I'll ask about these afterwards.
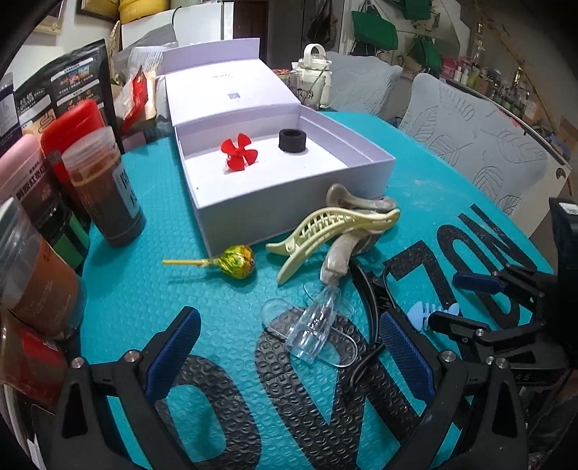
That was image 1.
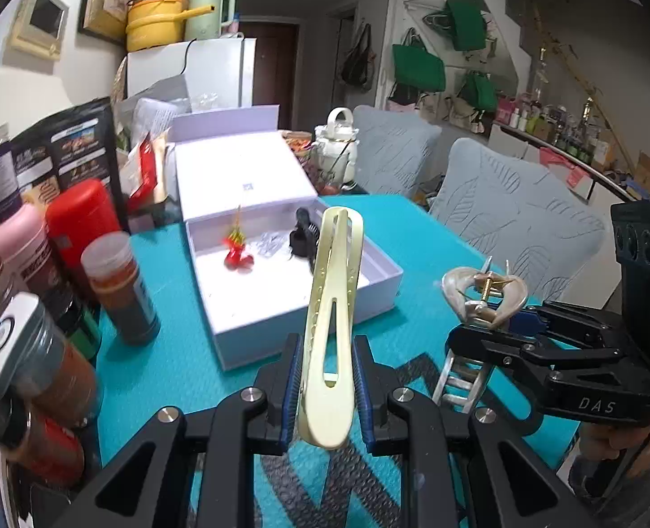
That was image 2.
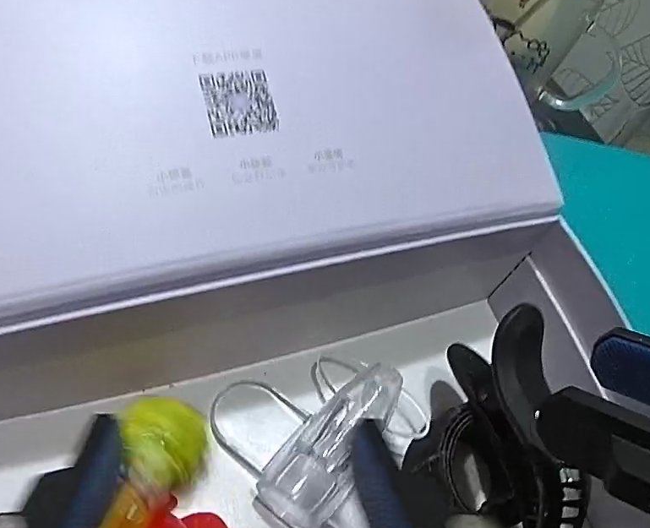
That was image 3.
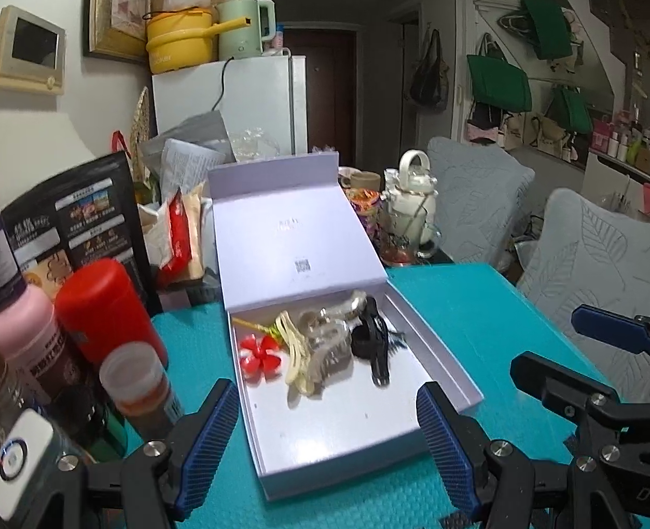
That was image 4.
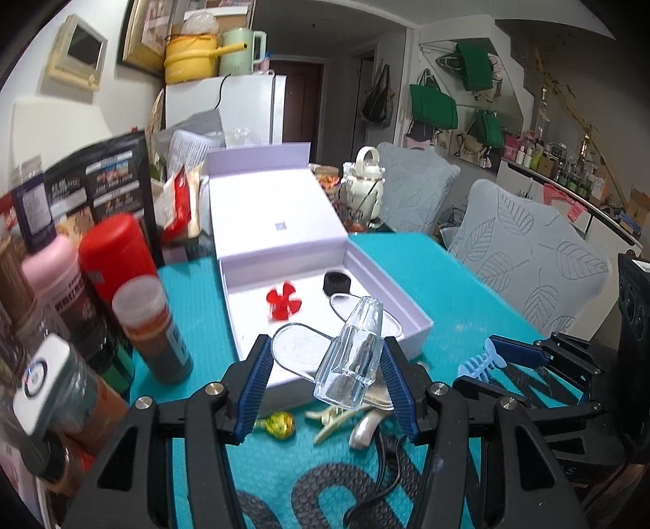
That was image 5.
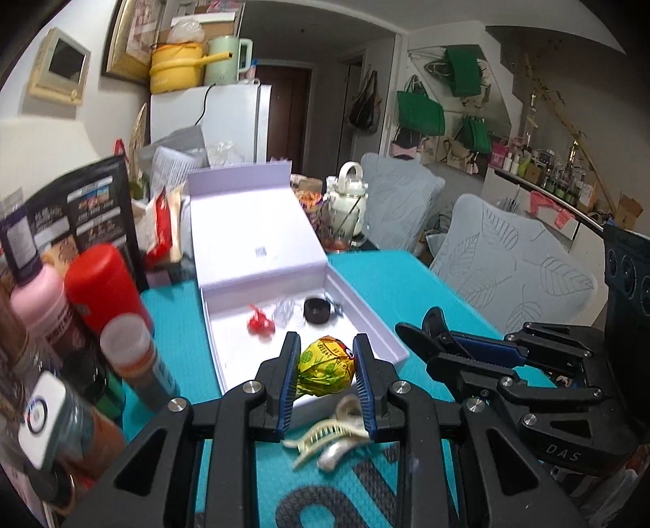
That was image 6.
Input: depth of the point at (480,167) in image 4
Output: The depth is 82 cm.
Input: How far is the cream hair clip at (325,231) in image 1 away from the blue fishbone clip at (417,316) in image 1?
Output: Just about 11 cm.
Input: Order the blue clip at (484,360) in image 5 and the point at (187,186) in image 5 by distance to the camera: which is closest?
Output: It's the blue clip at (484,360) in image 5.
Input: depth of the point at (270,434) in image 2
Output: Approximately 7 cm.
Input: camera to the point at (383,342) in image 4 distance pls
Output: I'd say 36 cm.
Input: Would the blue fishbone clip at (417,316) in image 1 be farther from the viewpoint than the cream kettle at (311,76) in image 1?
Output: no
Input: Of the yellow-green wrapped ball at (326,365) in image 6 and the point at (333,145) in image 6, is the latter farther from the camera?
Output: yes
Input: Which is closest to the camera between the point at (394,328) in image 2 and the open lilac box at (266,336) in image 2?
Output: Should be the open lilac box at (266,336) in image 2.
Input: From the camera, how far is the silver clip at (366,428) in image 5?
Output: I'd estimate 19 cm.
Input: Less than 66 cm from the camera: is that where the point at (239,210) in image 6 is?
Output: yes
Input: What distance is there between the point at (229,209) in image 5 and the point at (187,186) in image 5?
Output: Roughly 10 cm in a straight line.
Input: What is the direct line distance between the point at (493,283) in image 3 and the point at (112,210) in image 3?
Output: About 14 cm apart.
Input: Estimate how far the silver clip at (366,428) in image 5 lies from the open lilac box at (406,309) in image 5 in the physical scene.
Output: Best guess: 17 cm.
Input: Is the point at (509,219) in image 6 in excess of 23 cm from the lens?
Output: yes
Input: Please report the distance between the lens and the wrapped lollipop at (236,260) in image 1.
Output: Maybe 16 cm.
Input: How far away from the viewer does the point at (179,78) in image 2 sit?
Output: Maybe 46 cm.
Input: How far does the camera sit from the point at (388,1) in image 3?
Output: Estimated at 16 cm.
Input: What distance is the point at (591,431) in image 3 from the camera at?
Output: That's 11 cm.
